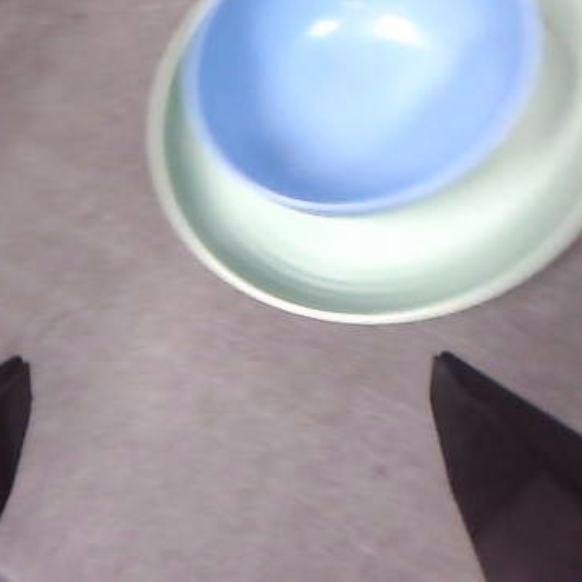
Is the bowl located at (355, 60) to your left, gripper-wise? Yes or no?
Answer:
No
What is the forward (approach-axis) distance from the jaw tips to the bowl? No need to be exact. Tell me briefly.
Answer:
It's 257 mm.
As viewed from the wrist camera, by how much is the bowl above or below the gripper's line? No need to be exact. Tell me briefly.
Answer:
Just 8 mm up.
